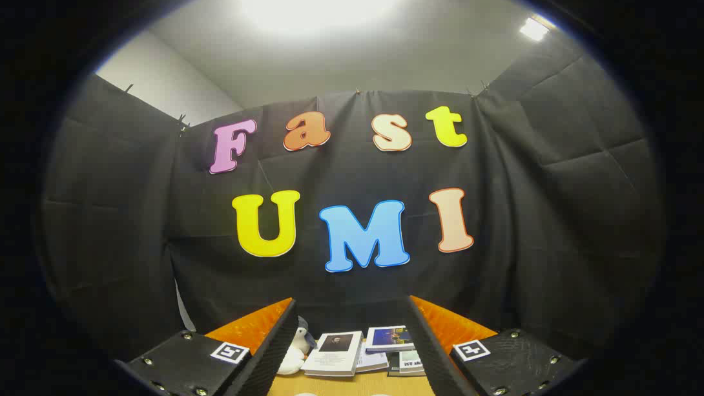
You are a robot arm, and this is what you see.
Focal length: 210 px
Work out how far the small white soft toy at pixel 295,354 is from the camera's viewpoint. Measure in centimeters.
45.9 cm

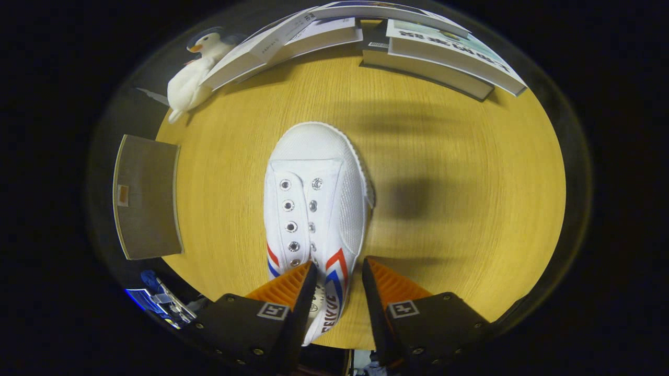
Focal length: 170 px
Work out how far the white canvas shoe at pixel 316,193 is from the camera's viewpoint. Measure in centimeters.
13.3 cm

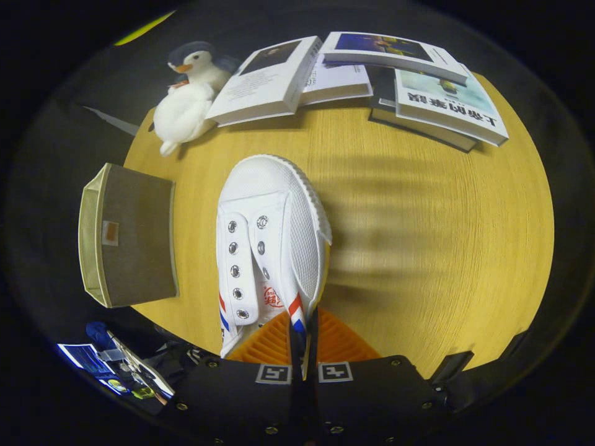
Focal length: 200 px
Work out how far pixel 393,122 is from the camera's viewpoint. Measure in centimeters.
25.2 cm

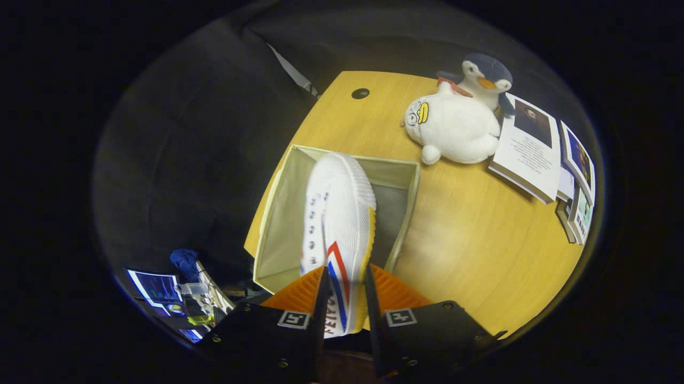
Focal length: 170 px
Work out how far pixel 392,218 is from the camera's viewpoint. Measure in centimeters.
32.7 cm

